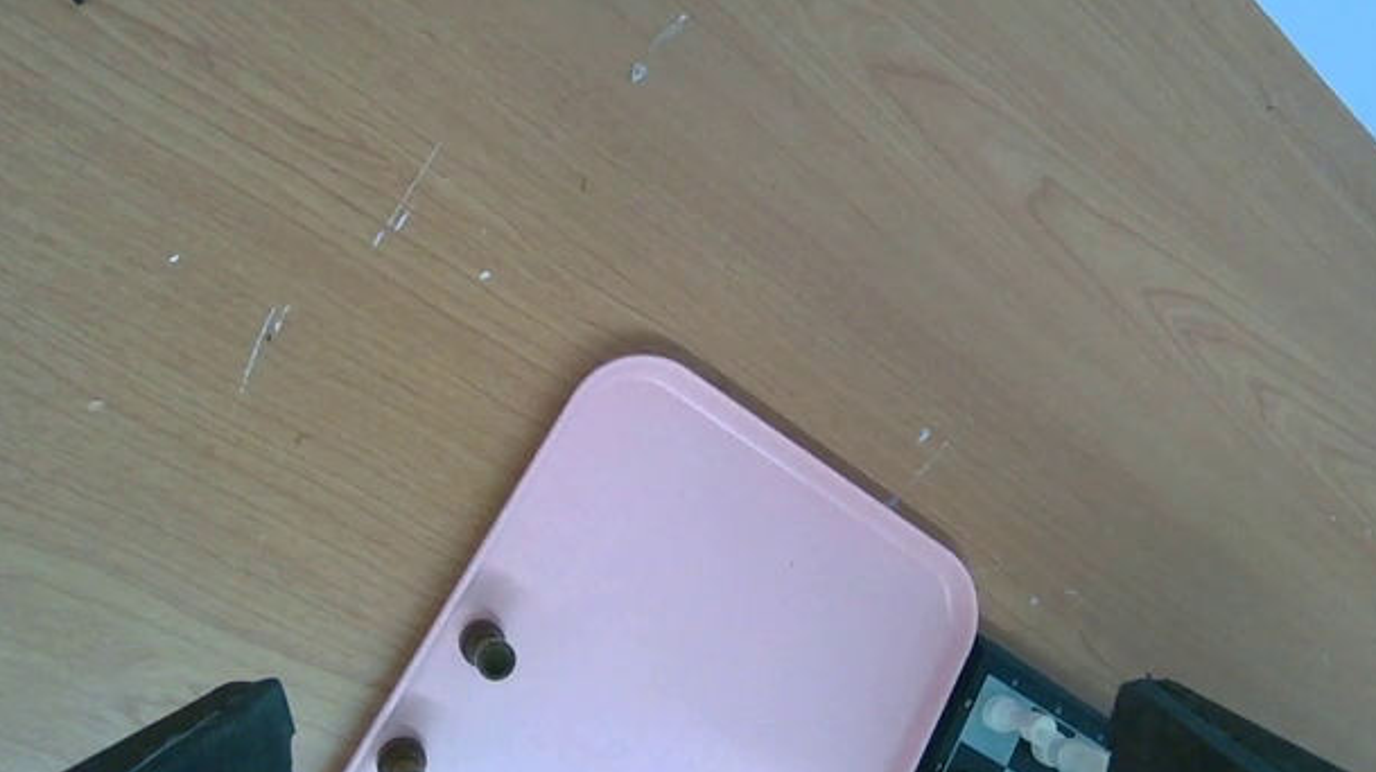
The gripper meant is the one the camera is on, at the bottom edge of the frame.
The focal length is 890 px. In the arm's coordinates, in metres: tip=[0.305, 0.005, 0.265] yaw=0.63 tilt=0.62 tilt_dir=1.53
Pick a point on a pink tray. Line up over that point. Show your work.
Pink tray: at (739, 637)
Spot straight below the gripper: (423, 536)
Offset right in the image ≈ 0.128 m
Offset up in the image ≈ -0.048 m
Image right, in the arm's axes = (cos(yaw), sin(yaw)) = (cos(0.63), sin(0.63)) = (0.808, 0.589)
Image up, in the arm's axes = (-sin(yaw), cos(yaw)) = (-0.589, 0.808)
Move = offset right * image right + offset up * image up = 0.128 * (0.808, 0.589) + (-0.048) * (-0.589, 0.808) = (0.132, 0.037) m
Goal = tip + move = (0.305, 0.005) + (0.132, 0.037) = (0.437, 0.042) m
Distance to move = sqrt(0.132^2 + 0.037^2) = 0.137 m
Lined up already (within 0.02 m)? 0.137 >= 0.02, so no
